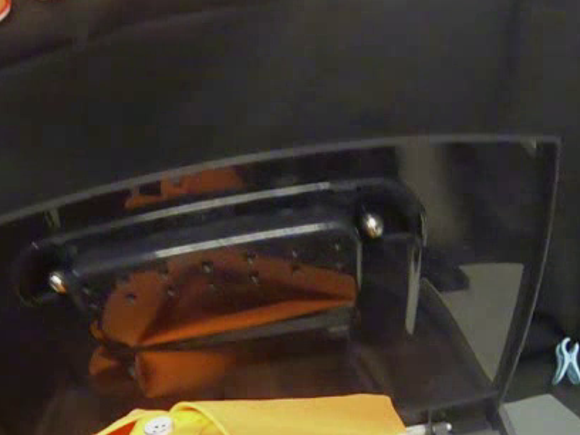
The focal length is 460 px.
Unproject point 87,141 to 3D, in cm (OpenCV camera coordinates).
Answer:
(-27.1, -13.1, 58.6)

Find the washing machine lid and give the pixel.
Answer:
[242,266]

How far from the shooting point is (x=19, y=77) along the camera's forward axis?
0.51 m

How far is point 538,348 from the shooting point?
112.0 cm

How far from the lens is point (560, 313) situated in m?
1.05

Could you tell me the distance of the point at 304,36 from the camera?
22.98 inches

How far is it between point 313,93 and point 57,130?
14.08 inches

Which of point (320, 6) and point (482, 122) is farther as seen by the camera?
point (482, 122)

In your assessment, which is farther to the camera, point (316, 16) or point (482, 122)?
point (482, 122)

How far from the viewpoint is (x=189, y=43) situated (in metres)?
0.55

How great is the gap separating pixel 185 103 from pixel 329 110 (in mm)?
201

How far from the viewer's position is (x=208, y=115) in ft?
2.00

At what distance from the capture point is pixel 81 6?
0.49m

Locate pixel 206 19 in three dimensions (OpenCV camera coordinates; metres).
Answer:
(-0.087, -0.303, 0.543)

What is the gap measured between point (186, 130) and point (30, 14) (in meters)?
0.29

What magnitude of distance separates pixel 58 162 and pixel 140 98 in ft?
0.52

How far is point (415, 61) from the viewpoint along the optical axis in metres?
0.63

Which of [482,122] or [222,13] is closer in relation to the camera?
[222,13]
